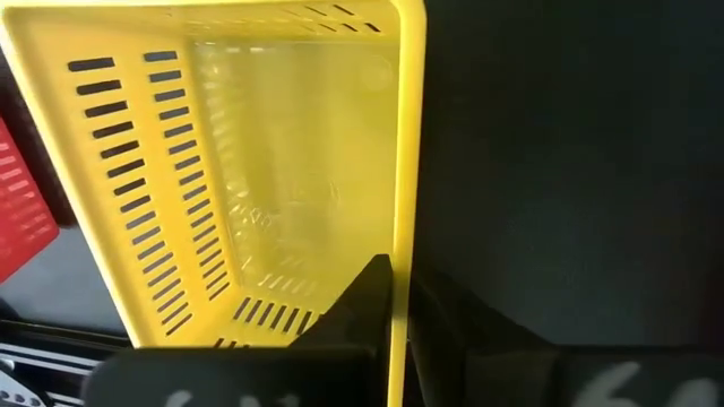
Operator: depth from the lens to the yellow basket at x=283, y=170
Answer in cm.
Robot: approx. 16.1 centimeters
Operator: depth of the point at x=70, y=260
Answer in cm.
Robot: approx. 23.1 centimeters
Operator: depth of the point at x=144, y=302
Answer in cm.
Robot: approx. 14.7 centimeters
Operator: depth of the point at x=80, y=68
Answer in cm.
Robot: approx. 11.7 centimeters
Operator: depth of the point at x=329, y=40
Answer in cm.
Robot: approx. 13.1 centimeters
